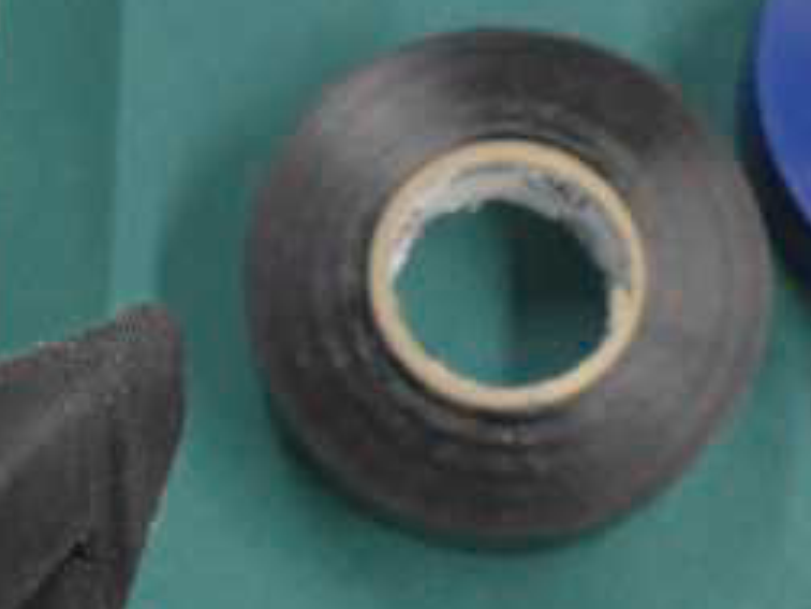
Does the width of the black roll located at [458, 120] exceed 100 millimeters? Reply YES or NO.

NO

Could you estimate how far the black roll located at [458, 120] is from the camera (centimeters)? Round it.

28 centimeters

